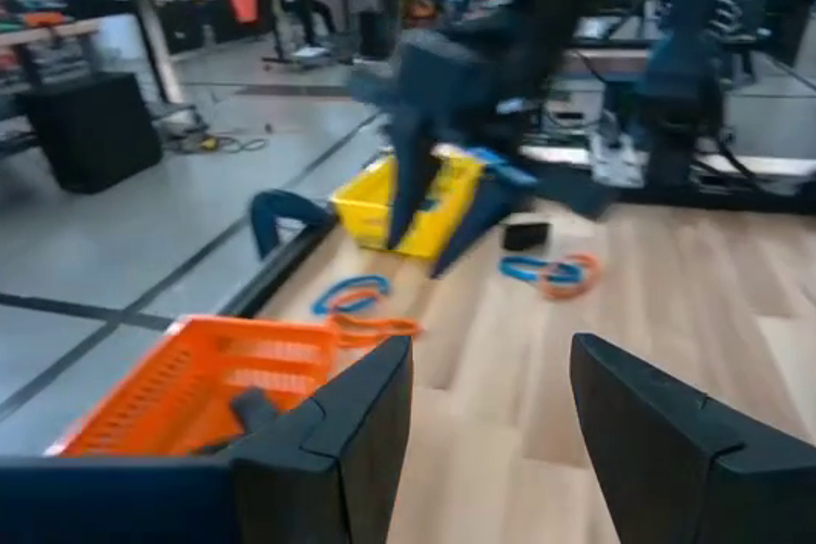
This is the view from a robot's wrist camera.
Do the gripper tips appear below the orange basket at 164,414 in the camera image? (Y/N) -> N
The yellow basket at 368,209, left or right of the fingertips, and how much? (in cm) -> Left 9.2cm
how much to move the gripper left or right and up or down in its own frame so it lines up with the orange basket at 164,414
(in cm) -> Left 18.9cm, then down 13.1cm
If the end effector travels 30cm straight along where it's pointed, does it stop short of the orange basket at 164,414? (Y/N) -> N
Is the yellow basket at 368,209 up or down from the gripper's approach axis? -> Down
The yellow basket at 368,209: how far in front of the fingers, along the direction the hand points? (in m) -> Around 0.373m
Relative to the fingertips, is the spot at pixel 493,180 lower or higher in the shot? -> Higher
